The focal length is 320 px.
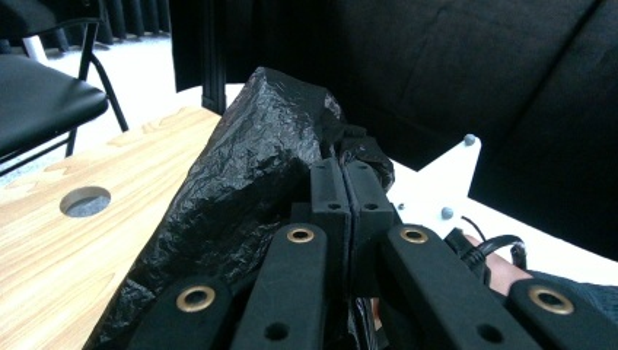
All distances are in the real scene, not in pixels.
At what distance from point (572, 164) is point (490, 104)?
317mm

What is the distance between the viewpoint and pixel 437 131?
3.807ft

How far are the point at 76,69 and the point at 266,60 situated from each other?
1064 millimetres

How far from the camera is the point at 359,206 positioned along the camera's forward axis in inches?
3.19

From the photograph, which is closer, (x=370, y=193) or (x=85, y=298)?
(x=370, y=193)

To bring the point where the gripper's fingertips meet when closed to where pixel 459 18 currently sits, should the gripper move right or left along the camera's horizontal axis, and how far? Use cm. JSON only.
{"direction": "right", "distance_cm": 45.8}

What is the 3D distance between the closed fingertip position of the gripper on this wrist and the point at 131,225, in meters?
0.318

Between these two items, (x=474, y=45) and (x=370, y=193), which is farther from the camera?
(x=474, y=45)

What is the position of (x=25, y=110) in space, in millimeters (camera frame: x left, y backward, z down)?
(646, -715, -149)

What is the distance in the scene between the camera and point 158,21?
7.172 ft

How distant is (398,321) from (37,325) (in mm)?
326

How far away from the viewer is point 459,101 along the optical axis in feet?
3.524

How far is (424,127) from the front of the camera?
117.7 cm

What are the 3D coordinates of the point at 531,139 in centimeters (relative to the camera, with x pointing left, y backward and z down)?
(-72.7, -102.7, -11.8)

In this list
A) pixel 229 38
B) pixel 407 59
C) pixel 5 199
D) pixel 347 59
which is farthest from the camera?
pixel 229 38

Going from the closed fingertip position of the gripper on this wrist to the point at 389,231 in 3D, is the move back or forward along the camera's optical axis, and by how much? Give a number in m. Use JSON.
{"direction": "back", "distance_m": 0.039}

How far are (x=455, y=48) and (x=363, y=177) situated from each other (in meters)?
1.102

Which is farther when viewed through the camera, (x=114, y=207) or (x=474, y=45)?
(x=474, y=45)

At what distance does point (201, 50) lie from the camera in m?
1.341

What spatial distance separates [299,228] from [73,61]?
7.170 feet

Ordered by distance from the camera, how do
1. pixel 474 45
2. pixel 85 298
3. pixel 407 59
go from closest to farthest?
pixel 85 298 < pixel 474 45 < pixel 407 59

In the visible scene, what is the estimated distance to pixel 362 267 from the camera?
8.2 cm

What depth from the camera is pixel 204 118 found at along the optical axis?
0.533 metres

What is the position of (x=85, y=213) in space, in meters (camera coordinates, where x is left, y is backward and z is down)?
(0.252, -0.353, 0.043)

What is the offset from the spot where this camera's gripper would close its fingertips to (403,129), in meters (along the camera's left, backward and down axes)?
(-0.354, -1.112, -0.187)

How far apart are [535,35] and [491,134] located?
0.318 m

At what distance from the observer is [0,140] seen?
64.2cm
